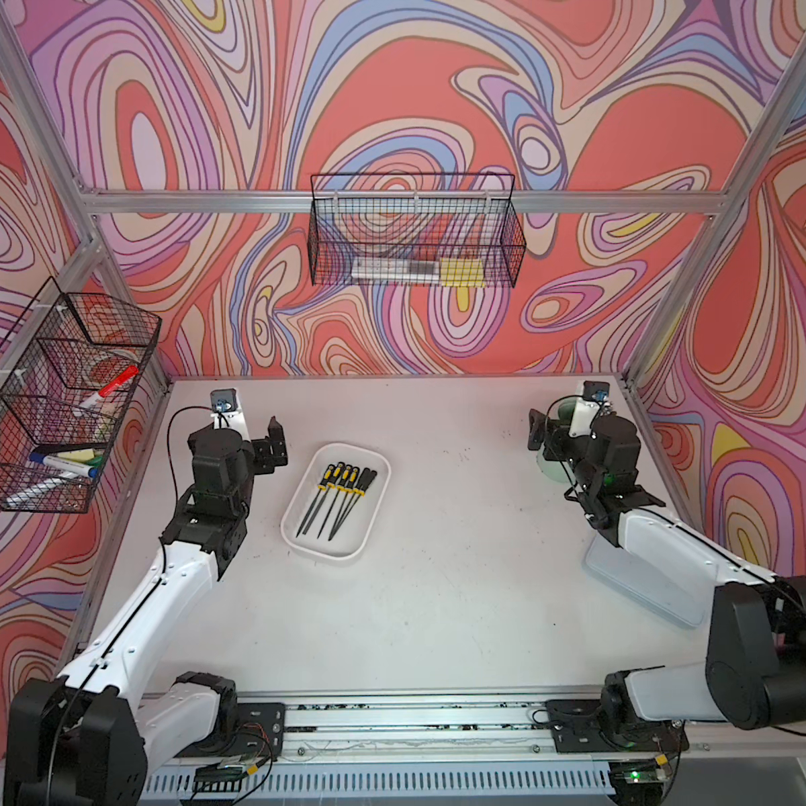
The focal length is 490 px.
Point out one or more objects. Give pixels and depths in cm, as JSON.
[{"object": "clear tube in basket", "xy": [427, 270], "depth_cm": 83.2}, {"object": "yellow box in basket", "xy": [473, 270], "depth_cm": 93.1}]
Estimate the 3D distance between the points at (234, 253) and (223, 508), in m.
0.619
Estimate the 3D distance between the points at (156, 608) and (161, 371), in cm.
86.1
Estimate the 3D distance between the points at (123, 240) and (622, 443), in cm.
97.4
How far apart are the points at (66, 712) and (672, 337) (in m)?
1.246
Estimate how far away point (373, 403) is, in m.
1.259
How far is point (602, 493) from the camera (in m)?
0.684
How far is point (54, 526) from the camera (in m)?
0.864
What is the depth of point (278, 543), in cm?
88.6
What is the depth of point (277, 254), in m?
1.022
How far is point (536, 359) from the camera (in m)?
1.242
